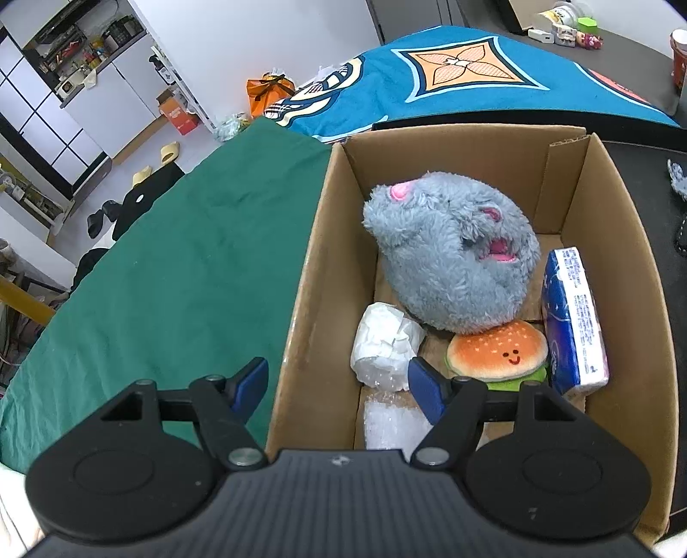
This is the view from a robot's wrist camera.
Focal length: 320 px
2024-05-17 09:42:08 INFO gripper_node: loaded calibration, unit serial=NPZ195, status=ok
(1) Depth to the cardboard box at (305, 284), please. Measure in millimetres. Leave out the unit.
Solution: 126
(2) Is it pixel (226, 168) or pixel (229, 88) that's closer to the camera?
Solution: pixel (226, 168)
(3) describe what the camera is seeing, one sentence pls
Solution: A black two-fingered gripper is over a cardboard box holding a grey plush, a toy burger, a blue and white packet and some white wrapped items, with green and blue fabric around it and a kitchen area in the background.
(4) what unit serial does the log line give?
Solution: The unit serial in the log is NPZ195.
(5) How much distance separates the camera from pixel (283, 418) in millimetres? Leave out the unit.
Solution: 104
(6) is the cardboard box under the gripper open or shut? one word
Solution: Open
